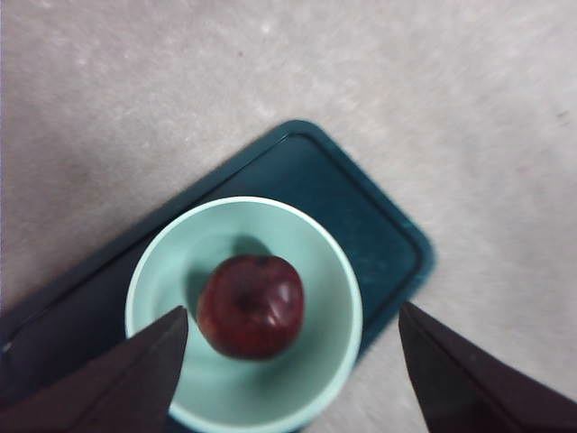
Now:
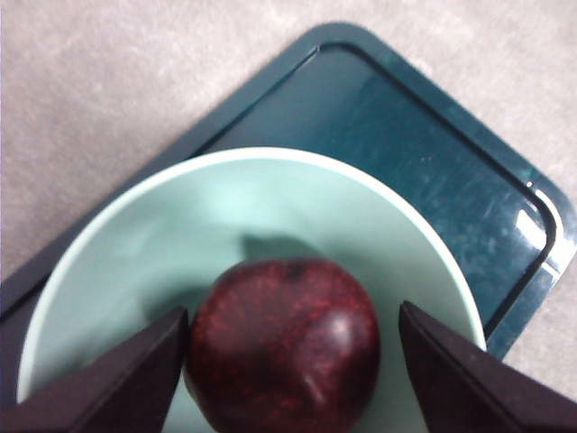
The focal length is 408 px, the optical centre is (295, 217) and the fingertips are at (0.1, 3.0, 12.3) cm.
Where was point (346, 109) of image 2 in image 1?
[302, 174]
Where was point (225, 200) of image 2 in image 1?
[229, 223]
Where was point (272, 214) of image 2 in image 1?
[254, 233]
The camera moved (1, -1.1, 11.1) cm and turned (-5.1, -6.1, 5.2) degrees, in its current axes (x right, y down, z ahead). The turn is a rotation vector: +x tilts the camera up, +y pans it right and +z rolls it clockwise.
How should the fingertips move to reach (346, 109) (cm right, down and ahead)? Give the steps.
In image 1: (302, 174)
Lens distortion: small
With the camera's turn undone = (302, 174) rotated by (5.1, 6.1, -5.2) degrees = (340, 134)
Disparity in y = 134 - 109 = 25 px
Pixels from centre = 134 - 217 = -83 px
Depth = (focal length * move down - pixels from centre * move ahead) / disparity = (408 * (-1.1) - (-83) * 11.1) / 25 = (-448.8 - (-921.3)) / 25 = 472.5 / 25 = 18.9 cm
Right of the camera = (x - centre x) * depth / focal length = (346 - 295) * 18.9 / 408 = 2.4 cm
Down from the camera = (y - centre y) * depth / focal length = (109 - 217) * 18.9 / 408 = -5.0 cm
Offset = (right, down, depth) - fingertips = (2.4, -5.0, 18.9) - (0.1, 3.0, 12.3) = (2.3, -8.0, 6.6) cm
If I closed now, would that point be between the fingertips? no
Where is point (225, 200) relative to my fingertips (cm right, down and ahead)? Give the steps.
In image 1: (229, 223)
Lens distortion: small
With the camera's turn undone = (229, 223) rotated by (5.1, 6.1, -5.2) degrees = (272, 191)
Disparity in x = 272 - 225 = 47 px
Pixels from centre = 272 - 295 = -23 px
Depth = (focal length * move right - pixels from centre * move ahead) / disparity = (408 * 1 - (-23) * 11.1) / 47 = (408 - (-255.3)) / 47 = 663.3 / 47 = 14.1 cm
Right of the camera = (x - centre x) * depth / focal length = (225 - 295) * 14.1 / 408 = -2.4 cm
Down from the camera = (y - centre y) * depth / focal length = (200 - 217) * 14.1 / 408 = -0.6 cm
Offset = (right, down, depth) - fingertips = (-2.4, -0.6, 14.1) - (0.1, 3.0, 12.3) = (-2.5, -3.6, 1.8) cm
If I closed now, would that point be between the fingertips? no
